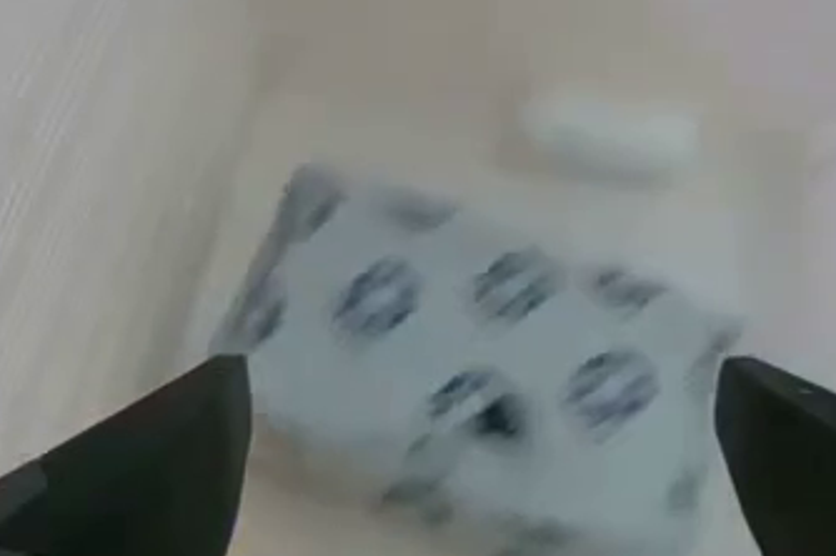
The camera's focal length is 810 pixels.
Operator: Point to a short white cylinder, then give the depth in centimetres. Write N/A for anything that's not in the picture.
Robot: (606,131), 36.1 cm
